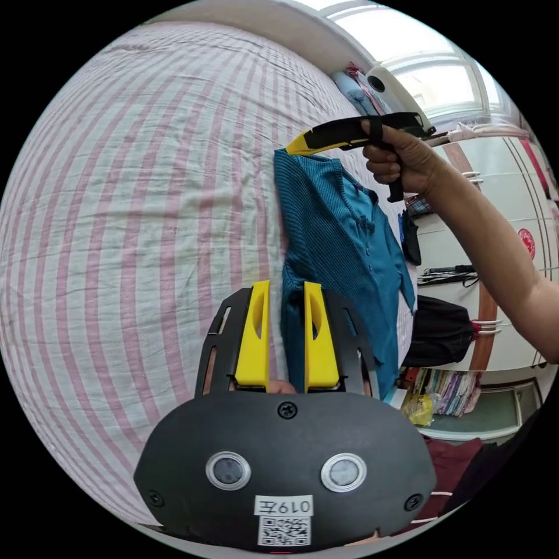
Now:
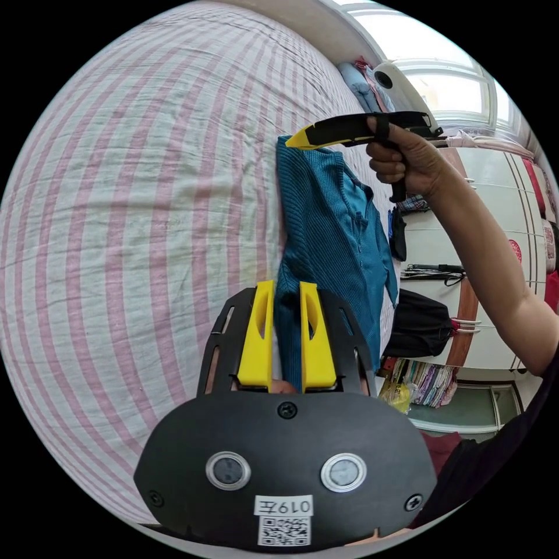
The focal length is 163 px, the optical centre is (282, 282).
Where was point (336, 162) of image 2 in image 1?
[335, 168]
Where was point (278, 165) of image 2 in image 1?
[276, 176]
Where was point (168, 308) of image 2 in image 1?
[174, 301]
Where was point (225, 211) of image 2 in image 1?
[227, 218]
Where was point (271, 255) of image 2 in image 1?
[272, 257]
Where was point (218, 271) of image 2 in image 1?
[221, 271]
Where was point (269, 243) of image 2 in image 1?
[271, 247]
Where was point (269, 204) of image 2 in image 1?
[269, 211]
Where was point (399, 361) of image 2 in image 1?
[421, 371]
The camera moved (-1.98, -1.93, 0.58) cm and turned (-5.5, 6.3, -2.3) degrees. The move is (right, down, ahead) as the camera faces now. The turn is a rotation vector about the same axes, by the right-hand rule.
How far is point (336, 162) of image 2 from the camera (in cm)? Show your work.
Match in image 1: (335, 168)
Lens distortion: too large to triangulate
Estimated depth ≈ 26.5 cm
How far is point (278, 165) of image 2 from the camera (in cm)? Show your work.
Match in image 1: (276, 176)
Lens distortion: too large to triangulate
Estimated depth ≈ 19.0 cm
